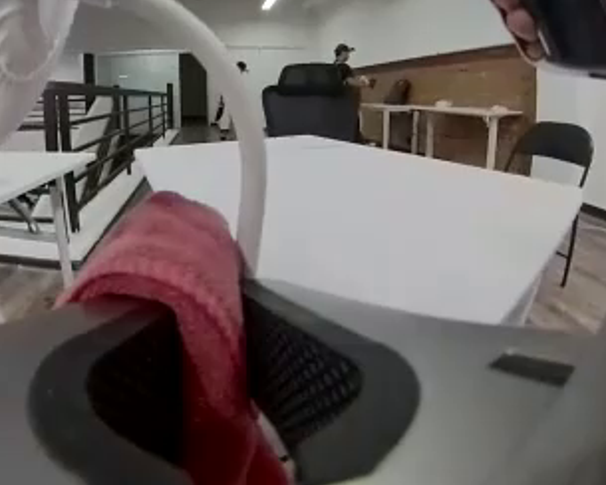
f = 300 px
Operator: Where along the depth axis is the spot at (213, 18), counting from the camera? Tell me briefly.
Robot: Looks like 157 inches.
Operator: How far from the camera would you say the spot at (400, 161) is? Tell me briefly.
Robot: Looks like 26 inches.
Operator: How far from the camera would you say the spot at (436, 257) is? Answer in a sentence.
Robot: Its depth is about 12 inches.
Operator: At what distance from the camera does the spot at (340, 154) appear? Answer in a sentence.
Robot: It's about 29 inches away.
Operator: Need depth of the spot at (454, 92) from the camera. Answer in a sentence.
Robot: I'd say 127 inches.
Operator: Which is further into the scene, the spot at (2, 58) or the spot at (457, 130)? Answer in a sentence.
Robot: The spot at (457, 130) is the farther one.
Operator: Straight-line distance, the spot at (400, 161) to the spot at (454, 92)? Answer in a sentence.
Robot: That's roughly 133 inches.
